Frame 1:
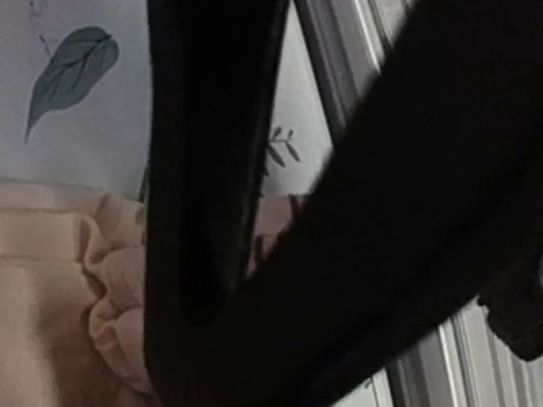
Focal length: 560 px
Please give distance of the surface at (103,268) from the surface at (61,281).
0.008 meters
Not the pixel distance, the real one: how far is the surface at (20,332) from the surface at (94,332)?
0.013 meters
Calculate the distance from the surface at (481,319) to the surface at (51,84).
0.184 meters
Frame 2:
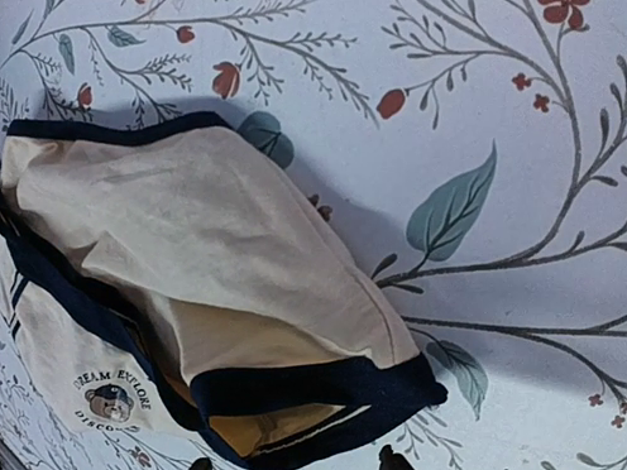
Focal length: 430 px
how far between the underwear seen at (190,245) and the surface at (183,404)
0.065 meters
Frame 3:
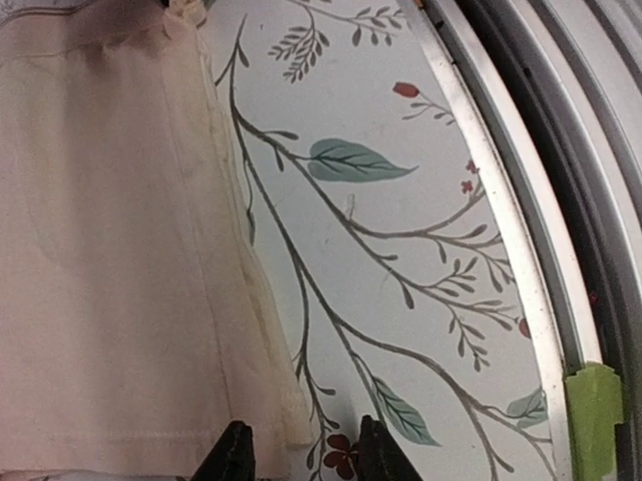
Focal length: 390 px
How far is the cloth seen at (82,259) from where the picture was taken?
0.131 meters
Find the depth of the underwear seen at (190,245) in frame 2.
0.114 meters
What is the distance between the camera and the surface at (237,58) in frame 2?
0.122 meters
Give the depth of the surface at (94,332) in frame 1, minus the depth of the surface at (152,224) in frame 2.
-0.025 meters
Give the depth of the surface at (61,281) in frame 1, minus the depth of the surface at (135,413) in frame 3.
-0.030 meters
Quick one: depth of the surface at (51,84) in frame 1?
0.103 meters
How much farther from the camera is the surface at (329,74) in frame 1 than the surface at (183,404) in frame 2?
0.048 meters
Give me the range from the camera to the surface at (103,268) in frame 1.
0.095 meters
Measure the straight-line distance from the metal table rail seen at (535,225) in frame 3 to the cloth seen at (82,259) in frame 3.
0.173 meters
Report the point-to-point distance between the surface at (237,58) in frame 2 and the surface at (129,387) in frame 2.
0.140 meters
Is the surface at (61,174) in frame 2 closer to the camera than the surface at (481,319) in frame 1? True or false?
True
